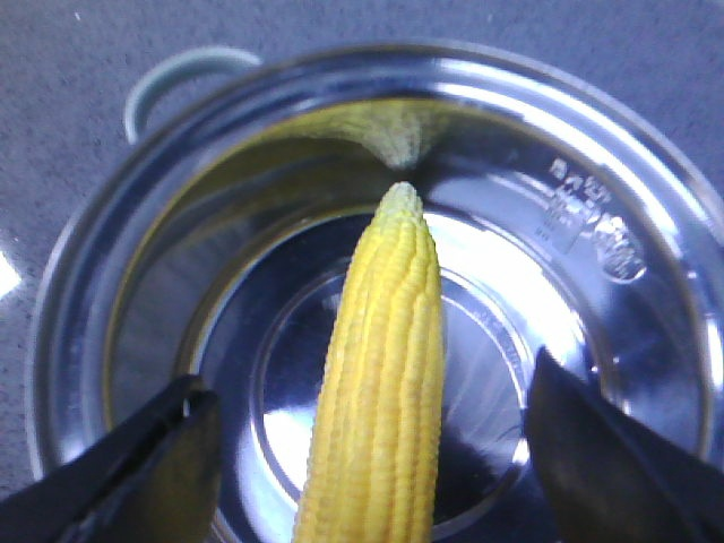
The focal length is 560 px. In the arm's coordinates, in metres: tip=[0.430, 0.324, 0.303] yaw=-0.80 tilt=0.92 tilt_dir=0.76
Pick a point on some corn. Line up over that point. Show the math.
Corn: pixel (376, 432)
Where the gripper would land: (372, 491)
Gap right in the image ≈ 0.002 m
Gap up in the image ≈ 0.019 m
Image right, in the arm's axes = (cos(yaw), sin(yaw)) = (cos(-0.80), sin(-0.80)) = (0.697, -0.717)
Image up, in the arm's axes = (-sin(yaw), cos(yaw)) = (0.717, 0.697)
Move = gap right × image right + gap up × image up = 0.002 × (0.697, -0.717) + 0.019 × (0.717, 0.697) = (0.015, 0.012) m
Goal = tip + move = (0.430, 0.324) + (0.015, 0.012) = (0.445, 0.336) m
Distance to move = √(0.015² + 0.012²) = 0.019 m
Lined up before the move (within 0.02 m)? 0.019 < 0.02, so yes
